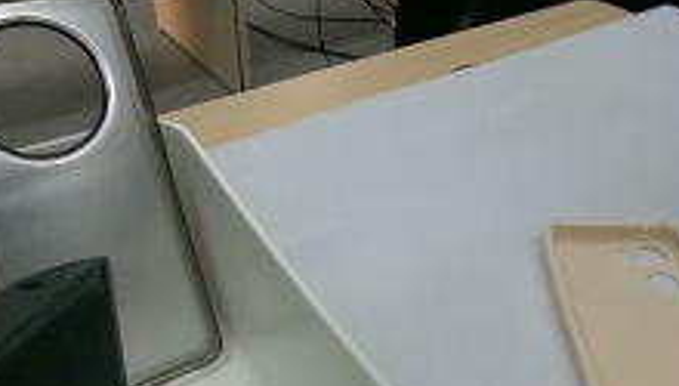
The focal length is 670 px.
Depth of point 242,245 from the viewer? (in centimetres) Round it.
Roughly 25 cm.
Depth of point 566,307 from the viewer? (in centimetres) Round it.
Roughly 32 cm.
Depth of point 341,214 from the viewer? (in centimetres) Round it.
Roughly 40 cm.
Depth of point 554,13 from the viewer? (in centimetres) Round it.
Roughly 72 cm.
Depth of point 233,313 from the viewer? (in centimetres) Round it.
Roughly 30 cm.
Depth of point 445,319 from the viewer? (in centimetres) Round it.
Roughly 33 cm.
